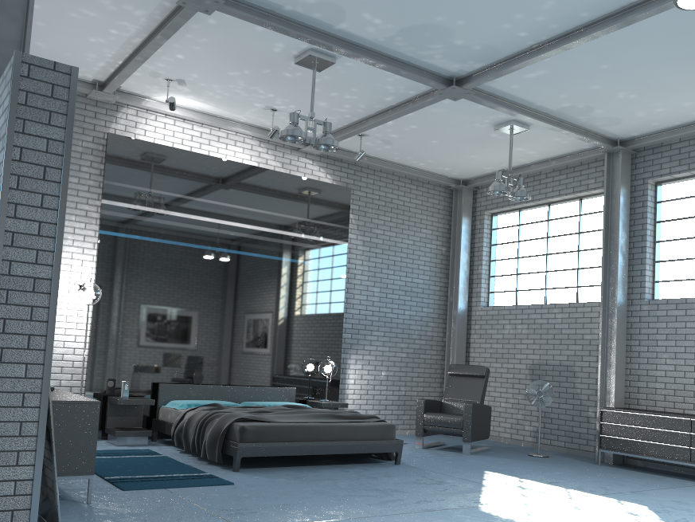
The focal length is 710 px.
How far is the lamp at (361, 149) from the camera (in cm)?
923.7
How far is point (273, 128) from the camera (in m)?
8.437
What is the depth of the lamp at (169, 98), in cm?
776.8
